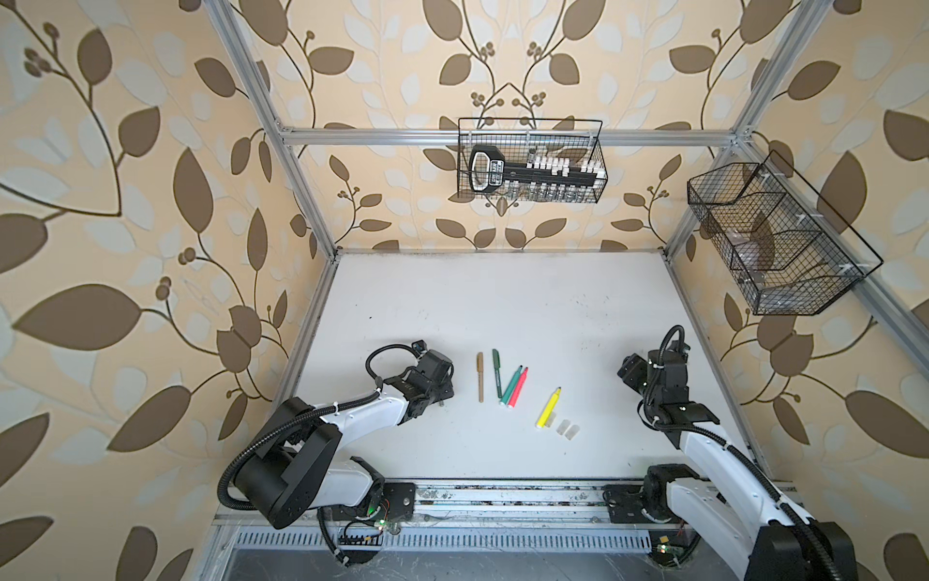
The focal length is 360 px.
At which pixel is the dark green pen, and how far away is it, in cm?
(496, 359), 96.6 cm
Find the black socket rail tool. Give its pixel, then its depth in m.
(489, 171), 0.852 m
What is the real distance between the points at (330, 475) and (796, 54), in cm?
121.7
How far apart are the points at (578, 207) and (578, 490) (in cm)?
78.8
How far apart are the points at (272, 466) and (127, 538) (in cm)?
36.2
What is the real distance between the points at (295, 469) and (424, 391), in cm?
29.2
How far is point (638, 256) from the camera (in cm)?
120.8
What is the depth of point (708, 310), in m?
1.070
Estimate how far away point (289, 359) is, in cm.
102.8
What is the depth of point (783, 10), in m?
0.737
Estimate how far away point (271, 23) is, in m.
0.766
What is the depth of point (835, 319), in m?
0.695
